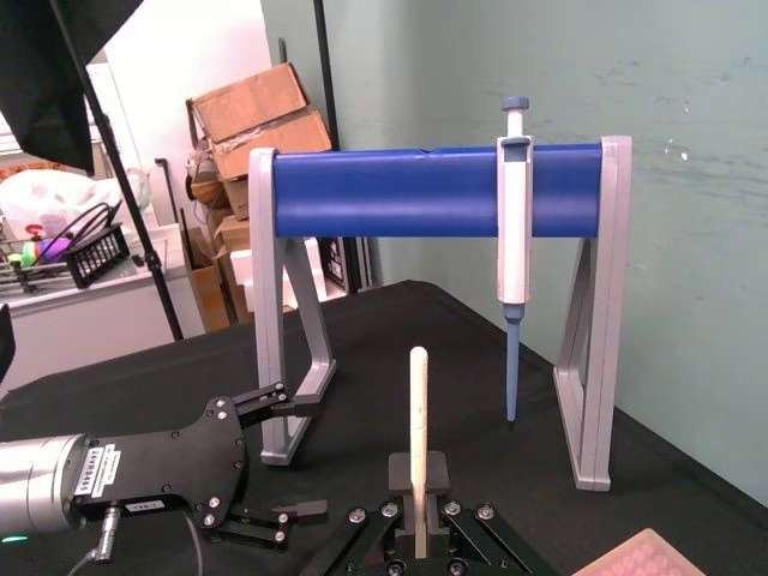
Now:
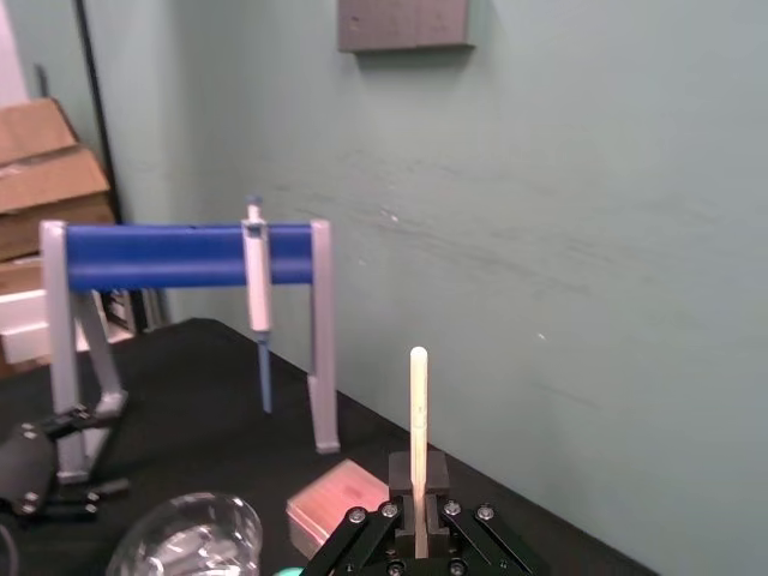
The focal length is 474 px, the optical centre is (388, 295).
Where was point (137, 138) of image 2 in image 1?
[359, 94]
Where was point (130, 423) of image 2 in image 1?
[338, 400]
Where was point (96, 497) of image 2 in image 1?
[286, 519]
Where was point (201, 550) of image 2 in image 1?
out of view
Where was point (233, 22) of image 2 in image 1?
out of view
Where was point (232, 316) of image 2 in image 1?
[444, 281]
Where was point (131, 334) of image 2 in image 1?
[345, 293]
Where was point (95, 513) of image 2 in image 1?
[283, 540]
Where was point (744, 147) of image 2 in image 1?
out of view
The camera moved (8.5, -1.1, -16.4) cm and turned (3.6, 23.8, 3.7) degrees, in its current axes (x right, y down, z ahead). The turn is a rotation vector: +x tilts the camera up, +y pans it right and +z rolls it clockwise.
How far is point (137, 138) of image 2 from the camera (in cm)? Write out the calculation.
Same point in image 1: (359, 94)
Lens distortion: small
Without the rotation = (359, 94) rotated by (-3.6, -23.8, -3.7) degrees = (133, 115)
Disparity in y = 115 - 138 = -23 px
Pixels from centre = 115 - 295 = -180 px
Depth = (focal length * move down - pixels from centre * move ahead) / disparity = (474 * (-1.1) - (-180) * (-16.4)) / (-23) = (-521.4 - 2952) / (-23) = -3473.4 / (-23) = 151.0 cm
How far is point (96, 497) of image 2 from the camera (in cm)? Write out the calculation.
Same point in image 1: (286, 519)
Lens distortion: small
Without the rotation = (286, 519) rotated by (-3.6, -23.8, -3.7) degrees = (57, 623)
Disparity in y = 623 - 497 = 126 px
Pixels from centre = 623 - 295 = 328 px
Depth = (focal length * move down - pixels from centre * move ahead) / disparity = (474 * (-1.1) - 328 * (-16.4)) / 126 = (-521.4 - (-5379.2)) / 126 = 4857.8 / 126 = 38.6 cm
